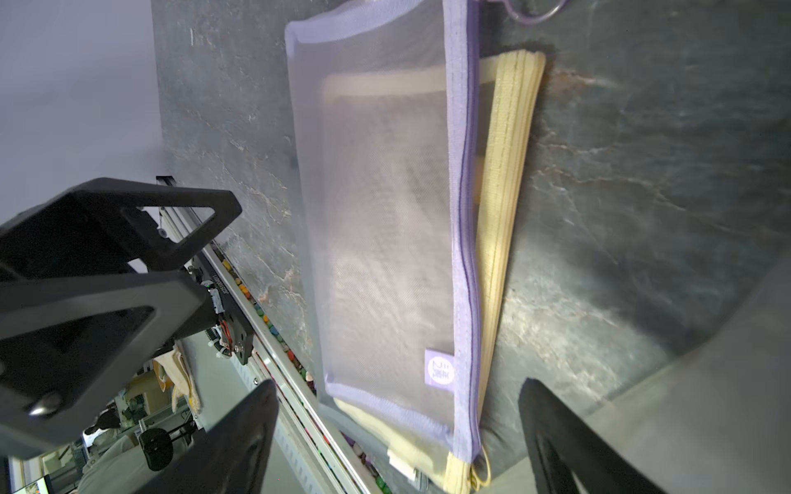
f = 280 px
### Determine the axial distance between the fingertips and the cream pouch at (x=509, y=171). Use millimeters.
55

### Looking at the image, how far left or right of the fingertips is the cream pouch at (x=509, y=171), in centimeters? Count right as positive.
+4.7

